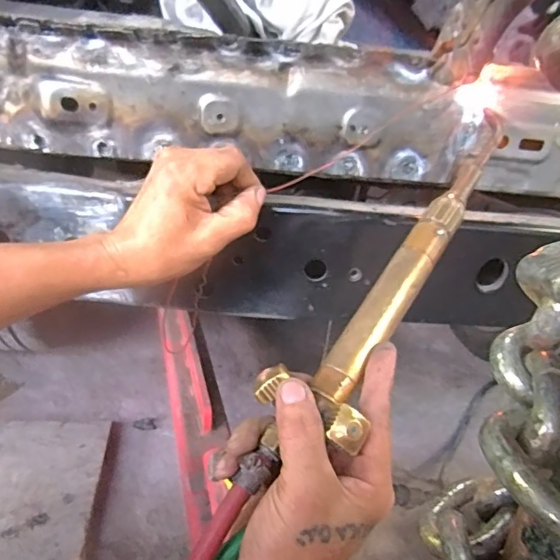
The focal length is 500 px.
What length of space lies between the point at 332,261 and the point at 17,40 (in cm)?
31.7

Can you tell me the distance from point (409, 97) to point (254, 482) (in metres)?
0.34

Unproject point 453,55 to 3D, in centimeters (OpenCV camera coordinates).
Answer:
(13.3, -17.1, 41.6)

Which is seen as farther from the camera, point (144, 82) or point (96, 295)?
point (96, 295)

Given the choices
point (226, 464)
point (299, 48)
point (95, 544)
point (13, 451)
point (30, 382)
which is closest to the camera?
point (226, 464)

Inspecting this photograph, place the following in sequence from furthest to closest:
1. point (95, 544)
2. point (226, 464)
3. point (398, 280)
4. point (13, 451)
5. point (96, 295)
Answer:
point (13, 451), point (95, 544), point (96, 295), point (398, 280), point (226, 464)

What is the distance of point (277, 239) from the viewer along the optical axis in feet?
1.46

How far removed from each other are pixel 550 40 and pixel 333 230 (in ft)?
0.99

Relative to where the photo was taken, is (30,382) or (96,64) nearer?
(96,64)

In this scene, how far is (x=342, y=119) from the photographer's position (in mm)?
451

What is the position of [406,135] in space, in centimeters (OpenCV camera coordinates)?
(11.0, -12.4, 46.1)

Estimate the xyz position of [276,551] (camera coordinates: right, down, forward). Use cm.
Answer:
(-0.2, 13.5, 23.6)

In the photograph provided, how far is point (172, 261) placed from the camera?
368 mm

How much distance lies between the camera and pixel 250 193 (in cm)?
38.3

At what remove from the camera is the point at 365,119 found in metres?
0.45

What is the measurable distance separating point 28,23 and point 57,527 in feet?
2.66

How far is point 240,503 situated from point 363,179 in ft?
1.04

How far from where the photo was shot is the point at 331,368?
1.003ft

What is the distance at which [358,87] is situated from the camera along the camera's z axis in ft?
1.45

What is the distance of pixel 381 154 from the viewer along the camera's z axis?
467 millimetres

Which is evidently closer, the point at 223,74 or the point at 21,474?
the point at 223,74

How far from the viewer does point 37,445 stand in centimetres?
103.1

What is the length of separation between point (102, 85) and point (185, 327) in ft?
2.75
